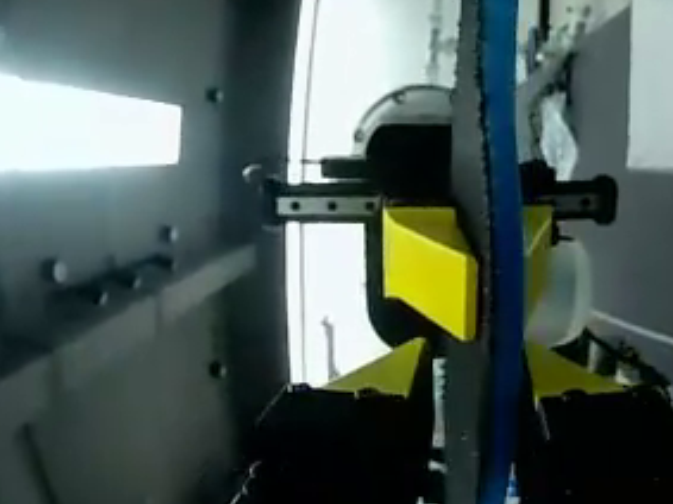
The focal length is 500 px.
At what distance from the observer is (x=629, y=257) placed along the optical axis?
0.873 metres

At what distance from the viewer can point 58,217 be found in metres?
2.823

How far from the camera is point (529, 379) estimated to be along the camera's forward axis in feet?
0.297

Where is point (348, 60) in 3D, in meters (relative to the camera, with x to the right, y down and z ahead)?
(0.068, -1.879, 4.769)

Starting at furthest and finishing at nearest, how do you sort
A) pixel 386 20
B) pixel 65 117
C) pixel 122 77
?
pixel 386 20, pixel 122 77, pixel 65 117

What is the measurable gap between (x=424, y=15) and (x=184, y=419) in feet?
14.872

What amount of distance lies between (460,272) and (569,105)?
1.429 m

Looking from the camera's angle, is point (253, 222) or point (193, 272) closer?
point (193, 272)

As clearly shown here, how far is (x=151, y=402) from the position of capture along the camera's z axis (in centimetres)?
398.1

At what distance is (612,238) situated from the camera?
969 millimetres

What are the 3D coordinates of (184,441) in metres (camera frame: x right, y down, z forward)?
(-1.552, 1.833, 4.517)

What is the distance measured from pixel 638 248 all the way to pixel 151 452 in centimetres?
422.3

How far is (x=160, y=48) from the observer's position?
3.685m

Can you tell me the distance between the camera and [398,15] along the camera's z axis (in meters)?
4.525

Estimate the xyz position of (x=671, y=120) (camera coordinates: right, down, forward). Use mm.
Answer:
(509, -194, 629)

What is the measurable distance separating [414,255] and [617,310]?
0.987m

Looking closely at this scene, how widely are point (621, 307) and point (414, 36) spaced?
13.922 feet

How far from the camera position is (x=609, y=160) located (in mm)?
984

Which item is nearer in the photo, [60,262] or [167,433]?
[60,262]

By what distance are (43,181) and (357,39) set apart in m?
3.327

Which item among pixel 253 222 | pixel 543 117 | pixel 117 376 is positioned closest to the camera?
pixel 543 117

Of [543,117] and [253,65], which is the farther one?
[253,65]

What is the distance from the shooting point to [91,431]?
10.383 ft
